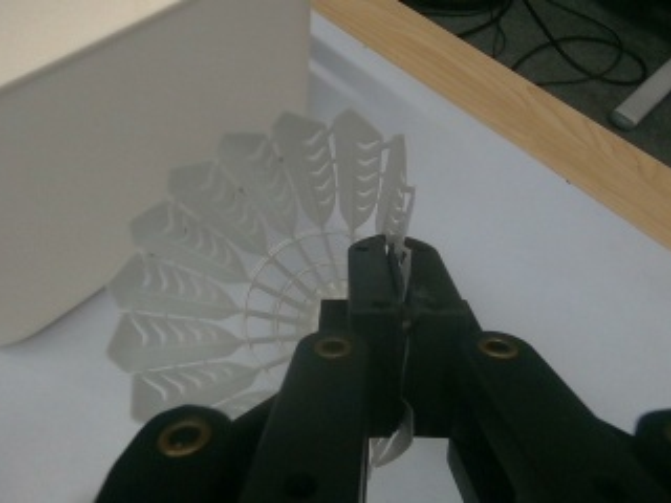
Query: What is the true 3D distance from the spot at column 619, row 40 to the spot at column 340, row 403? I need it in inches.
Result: ~70.9 inches
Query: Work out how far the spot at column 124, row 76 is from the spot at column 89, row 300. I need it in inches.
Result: ~5.7 inches
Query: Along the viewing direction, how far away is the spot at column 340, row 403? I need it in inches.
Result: ~2.4 inches
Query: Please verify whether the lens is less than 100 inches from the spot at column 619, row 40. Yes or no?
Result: Yes
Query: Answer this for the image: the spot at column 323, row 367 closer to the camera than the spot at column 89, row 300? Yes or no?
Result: Yes
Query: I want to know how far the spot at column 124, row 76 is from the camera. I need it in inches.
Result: ~6.9 inches
